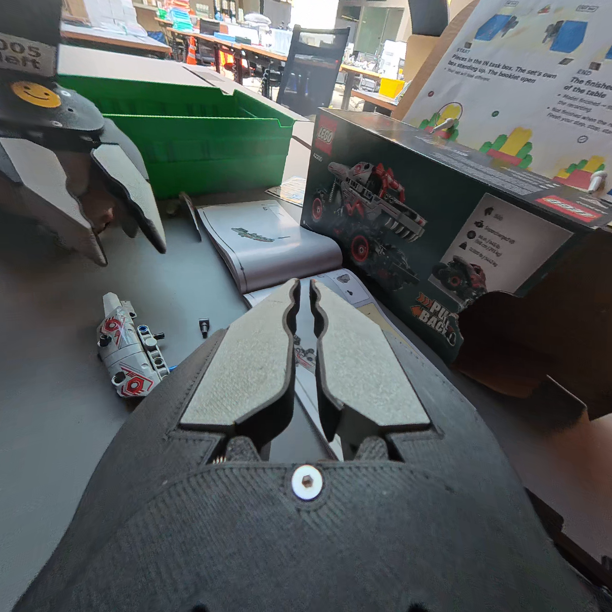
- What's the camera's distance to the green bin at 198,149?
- 34.5 cm.
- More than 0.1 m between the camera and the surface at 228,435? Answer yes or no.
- No.
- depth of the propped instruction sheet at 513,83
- 27.6 cm.
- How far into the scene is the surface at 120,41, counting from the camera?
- 204.5 cm.
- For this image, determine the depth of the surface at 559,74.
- 25.3 cm.
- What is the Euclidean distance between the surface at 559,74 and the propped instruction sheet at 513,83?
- 3.8 cm.
